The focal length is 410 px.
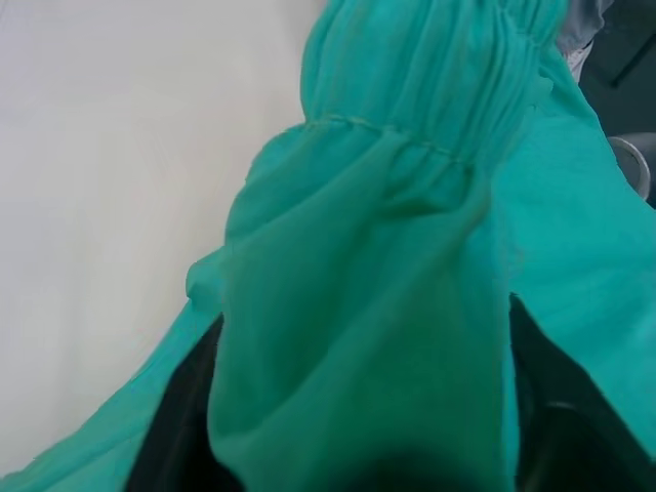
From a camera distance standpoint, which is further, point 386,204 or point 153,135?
point 153,135

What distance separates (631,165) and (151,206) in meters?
0.35

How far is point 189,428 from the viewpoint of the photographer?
0.06 metres

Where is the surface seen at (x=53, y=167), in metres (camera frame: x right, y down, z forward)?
(-0.160, -0.048, 0.234)

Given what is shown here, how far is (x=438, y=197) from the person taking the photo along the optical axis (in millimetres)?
76

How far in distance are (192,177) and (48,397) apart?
0.12 metres

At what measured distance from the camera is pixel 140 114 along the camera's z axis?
0.25 meters

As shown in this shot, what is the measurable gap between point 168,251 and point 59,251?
0.198 ft

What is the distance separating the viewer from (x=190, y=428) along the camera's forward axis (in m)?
0.06

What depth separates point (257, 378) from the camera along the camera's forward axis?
0.227 feet

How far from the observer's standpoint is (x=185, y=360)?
7.4 cm

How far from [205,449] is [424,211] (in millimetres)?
56

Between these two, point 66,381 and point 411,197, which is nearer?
point 411,197

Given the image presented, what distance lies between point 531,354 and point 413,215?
0.03 meters

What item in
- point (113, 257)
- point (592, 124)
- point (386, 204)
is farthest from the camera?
point (113, 257)

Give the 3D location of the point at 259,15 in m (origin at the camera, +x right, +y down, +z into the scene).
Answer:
(-0.047, -0.163, 0.279)

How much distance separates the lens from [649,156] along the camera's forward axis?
0.31m

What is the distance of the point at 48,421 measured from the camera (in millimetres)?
162

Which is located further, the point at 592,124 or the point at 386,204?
the point at 592,124

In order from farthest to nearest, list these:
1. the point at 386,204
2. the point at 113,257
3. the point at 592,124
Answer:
1. the point at 113,257
2. the point at 592,124
3. the point at 386,204

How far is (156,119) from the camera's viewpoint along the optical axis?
0.24 meters

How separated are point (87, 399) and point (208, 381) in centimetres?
13.1

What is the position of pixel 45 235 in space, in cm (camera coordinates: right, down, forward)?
(-14.8, -0.7, 21.1)
